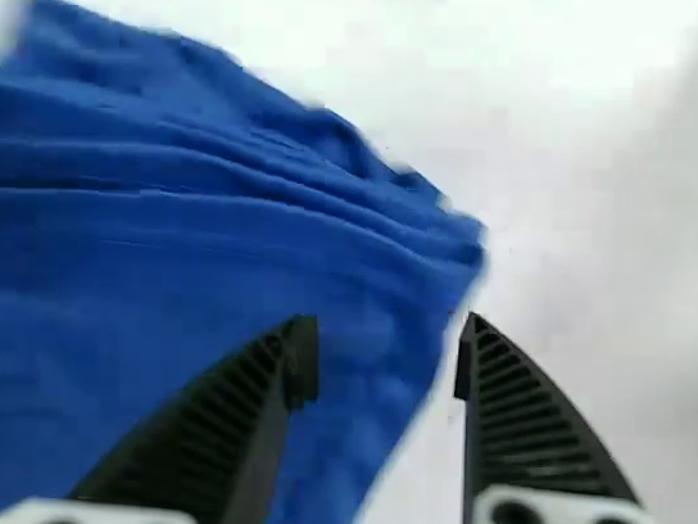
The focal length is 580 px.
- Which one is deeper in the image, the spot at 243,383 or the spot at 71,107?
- the spot at 71,107
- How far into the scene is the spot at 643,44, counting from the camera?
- roughly 0.160 metres
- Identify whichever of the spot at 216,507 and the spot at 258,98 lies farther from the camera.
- the spot at 258,98
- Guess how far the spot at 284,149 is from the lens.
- roughly 0.168 metres
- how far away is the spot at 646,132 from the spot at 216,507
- roughly 0.155 metres
